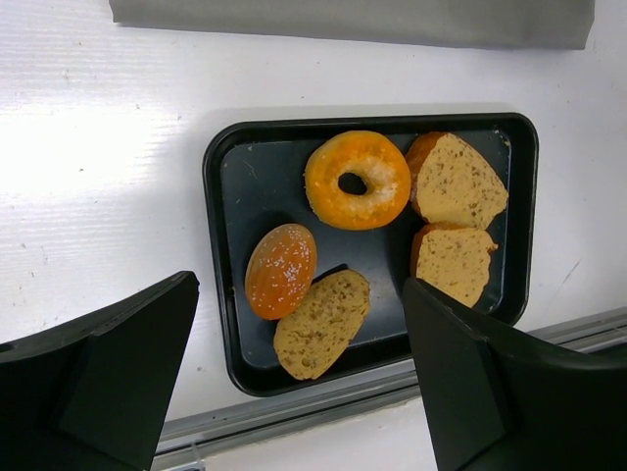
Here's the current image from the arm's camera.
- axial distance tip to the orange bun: 9 cm.
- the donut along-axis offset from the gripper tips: 18 cm.
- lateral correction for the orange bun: Left.
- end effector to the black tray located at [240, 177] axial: 16 cm.
